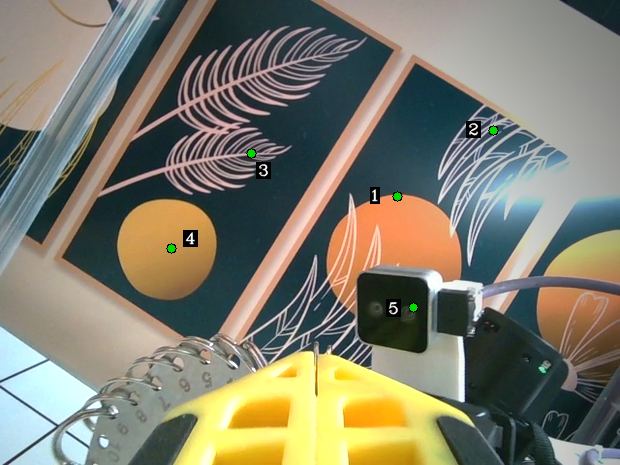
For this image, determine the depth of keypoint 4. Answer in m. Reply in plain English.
About 0.668 metres.
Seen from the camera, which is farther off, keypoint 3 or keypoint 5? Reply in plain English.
Keypoint 3, by depth.
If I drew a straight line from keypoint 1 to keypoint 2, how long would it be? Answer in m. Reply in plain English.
About 0.194 metres, straight-line.
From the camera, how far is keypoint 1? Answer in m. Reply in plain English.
0.647 metres.
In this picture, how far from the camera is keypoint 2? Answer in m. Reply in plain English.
0.635 metres, roughly.
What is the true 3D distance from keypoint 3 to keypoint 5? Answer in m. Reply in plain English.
Around 0.515 metres.
